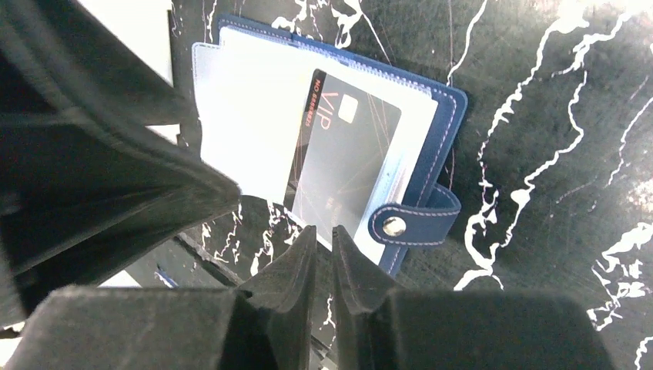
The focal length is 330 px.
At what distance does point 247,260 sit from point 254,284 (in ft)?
0.684

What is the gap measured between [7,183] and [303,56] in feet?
0.441

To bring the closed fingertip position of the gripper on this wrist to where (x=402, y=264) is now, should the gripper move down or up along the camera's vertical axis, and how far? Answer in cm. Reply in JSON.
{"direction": "down", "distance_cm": 2.4}

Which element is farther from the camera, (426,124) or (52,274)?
(426,124)

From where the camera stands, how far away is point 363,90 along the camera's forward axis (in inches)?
6.11

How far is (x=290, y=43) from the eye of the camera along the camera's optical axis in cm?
18.0

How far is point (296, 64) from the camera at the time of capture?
0.178m

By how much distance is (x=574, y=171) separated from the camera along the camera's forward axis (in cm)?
12.9

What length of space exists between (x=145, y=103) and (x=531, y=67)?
16.6 cm

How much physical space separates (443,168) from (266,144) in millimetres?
105

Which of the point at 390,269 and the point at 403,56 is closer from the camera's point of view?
the point at 403,56

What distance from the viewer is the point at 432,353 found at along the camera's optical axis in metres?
0.036

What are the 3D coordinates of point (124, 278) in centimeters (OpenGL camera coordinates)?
(-29.3, -13.0, -47.8)

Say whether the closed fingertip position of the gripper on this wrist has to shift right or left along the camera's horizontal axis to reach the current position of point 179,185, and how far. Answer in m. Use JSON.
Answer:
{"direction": "left", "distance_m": 0.048}

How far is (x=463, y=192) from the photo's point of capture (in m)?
0.157

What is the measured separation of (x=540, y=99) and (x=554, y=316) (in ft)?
0.401

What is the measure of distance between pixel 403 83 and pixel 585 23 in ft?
0.215

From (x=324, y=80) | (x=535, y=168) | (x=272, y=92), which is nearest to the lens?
(x=535, y=168)

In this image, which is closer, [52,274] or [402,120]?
[52,274]

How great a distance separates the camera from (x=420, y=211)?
0.438ft

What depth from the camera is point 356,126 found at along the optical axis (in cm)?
16.2

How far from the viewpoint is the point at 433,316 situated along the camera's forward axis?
3.6 centimetres

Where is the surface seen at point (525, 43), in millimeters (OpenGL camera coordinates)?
(75, 54, -124)

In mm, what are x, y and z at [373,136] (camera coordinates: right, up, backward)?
(22, 25, -157)

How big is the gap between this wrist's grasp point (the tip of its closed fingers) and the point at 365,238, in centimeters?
3.7

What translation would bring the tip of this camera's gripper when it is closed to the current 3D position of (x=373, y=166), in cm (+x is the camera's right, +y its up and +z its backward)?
(2.4, 2.9, -1.2)

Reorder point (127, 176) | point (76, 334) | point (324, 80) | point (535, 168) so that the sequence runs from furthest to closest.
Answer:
point (324, 80), point (535, 168), point (127, 176), point (76, 334)
